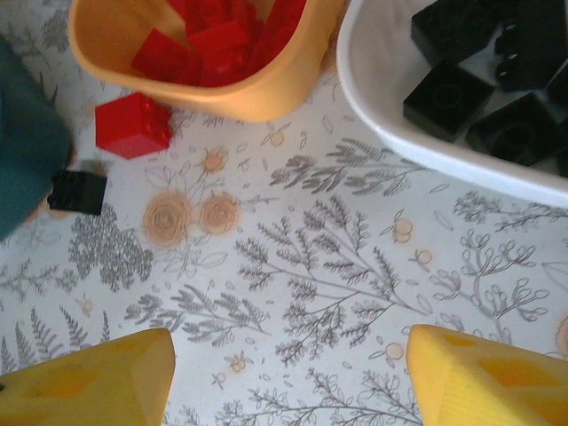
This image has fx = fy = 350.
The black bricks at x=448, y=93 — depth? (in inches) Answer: 7.1 inches
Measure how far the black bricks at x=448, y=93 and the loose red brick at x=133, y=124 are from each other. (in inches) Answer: 7.7 inches
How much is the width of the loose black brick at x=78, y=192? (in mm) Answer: 38 millimetres
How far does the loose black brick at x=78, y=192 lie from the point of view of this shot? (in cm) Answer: 25.5 centimetres
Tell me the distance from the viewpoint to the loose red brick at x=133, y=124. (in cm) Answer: 23.2 centimetres
